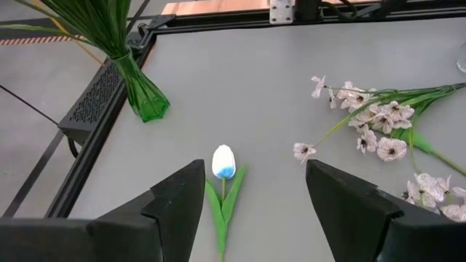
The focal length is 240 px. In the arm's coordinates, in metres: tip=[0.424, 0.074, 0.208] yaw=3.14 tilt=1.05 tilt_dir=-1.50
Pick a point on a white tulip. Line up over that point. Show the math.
White tulip: at (223, 161)
Going straight down, the gripper lands: below the image
Gap right in the image ≈ -0.049 m
Gap up in the image ≈ 0.122 m
Image right, in the arm's axes = (cos(yaw), sin(yaw)) = (cos(3.14), sin(3.14)) = (-1.000, 0.002)
Image up, in the arm's axes = (-sin(yaw), cos(yaw)) = (-0.002, -1.000)
Move = gap right * image right + gap up * image up = -0.049 * (-1.000, 0.002) + 0.122 * (-0.002, -1.000) = (0.049, -0.122) m
Target = tip + move = (0.424, 0.074) + (0.049, -0.122) = (0.473, -0.048) m
Length of the move = sqrt(0.049^2 + (-0.122)^2) = 0.131 m
Already lined up (within 0.02 m)? 0.131 >= 0.02, so no
